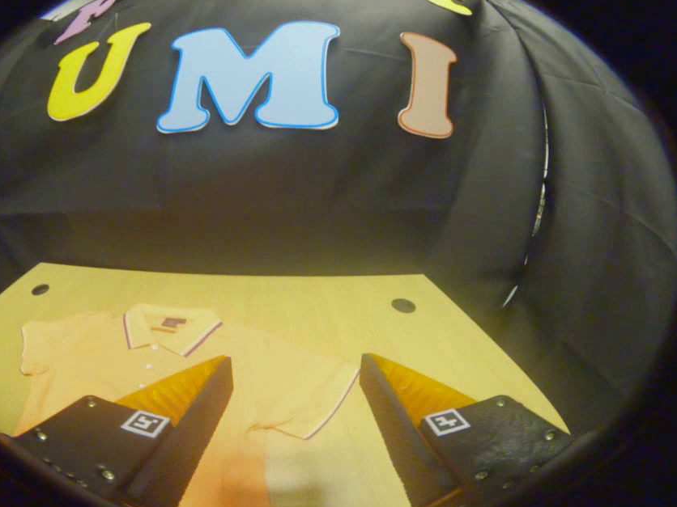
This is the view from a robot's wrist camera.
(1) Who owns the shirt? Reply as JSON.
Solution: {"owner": null, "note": "can't tell from the photo"}
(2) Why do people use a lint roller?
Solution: To remove fluff and hair from fabric
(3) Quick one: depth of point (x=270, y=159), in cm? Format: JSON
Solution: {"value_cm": 44.9}
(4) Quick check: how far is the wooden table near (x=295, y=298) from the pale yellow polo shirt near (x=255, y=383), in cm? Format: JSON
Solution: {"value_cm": 23.9}
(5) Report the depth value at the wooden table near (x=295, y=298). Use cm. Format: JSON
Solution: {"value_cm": 51.4}
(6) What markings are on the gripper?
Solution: Each side of the gripper has a square black-and-white marker on it.
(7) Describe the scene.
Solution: A two-fingered gripper reaches over a light wood-toned table where a polo shirt is laid out. Behind the table hangs black fabric with large colorful letters on it, including a U, an M and an I.
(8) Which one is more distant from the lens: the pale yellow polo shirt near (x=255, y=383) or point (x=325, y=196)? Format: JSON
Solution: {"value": "point (x=325, y=196)"}
